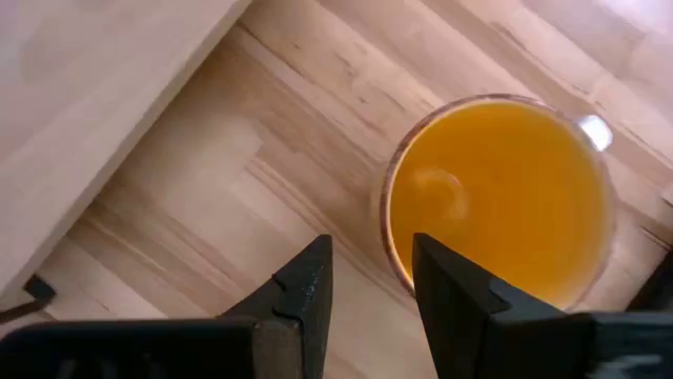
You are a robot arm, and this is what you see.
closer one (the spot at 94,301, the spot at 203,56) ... The spot at 203,56
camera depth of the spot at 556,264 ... 145 millimetres
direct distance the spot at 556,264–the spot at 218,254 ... 189 millimetres
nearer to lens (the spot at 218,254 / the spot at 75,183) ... The spot at 75,183
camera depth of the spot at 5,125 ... 175 millimetres
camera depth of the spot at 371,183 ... 226 millimetres
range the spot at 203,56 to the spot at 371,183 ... 124 millimetres
